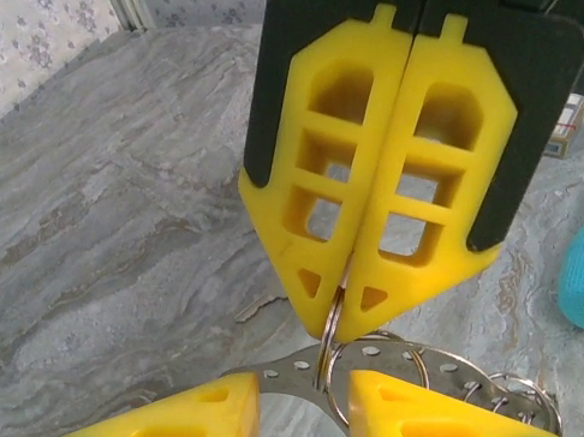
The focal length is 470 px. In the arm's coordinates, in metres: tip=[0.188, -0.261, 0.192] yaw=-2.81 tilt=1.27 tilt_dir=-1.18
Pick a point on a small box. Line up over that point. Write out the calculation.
Small box: pixel (572, 115)
Where the gripper would land: below the image
Gap right in the image: about 0.192 m
Gap up in the image: about 0.287 m
Image right, in the arm's axes = (cos(yaw), sin(yaw)) = (cos(-2.81), sin(-2.81)) = (-0.946, -0.326)
Image up, in the arm's axes = (-sin(yaw), cos(yaw)) = (0.326, -0.946)
Move = gap right * image right + gap up * image up = 0.192 * (-0.946, -0.326) + 0.287 * (0.326, -0.946) = (-0.088, -0.334) m
Goal = tip + move = (0.188, -0.261) + (-0.088, -0.334) = (0.100, -0.595) m
Distance to move = sqrt((-0.088)^2 + (-0.334)^2) = 0.345 m
Lined up to begin with (within 0.02 m)? 0.345 >= 0.02, so no
